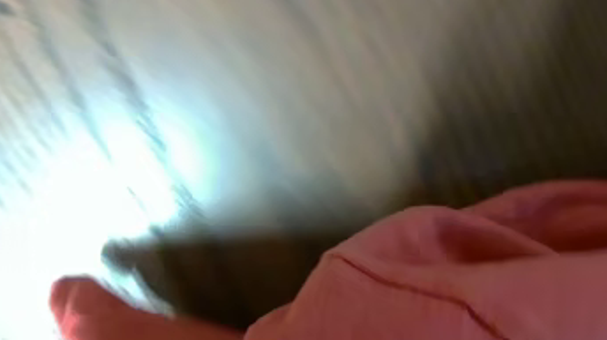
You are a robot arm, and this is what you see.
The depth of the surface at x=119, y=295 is 216 mm.
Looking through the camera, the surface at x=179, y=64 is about 204 mm away.
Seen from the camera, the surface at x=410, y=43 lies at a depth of 202 mm.
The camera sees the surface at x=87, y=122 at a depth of 207 mm.
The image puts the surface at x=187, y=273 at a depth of 215 mm.
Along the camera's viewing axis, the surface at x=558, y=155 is 207 mm out.
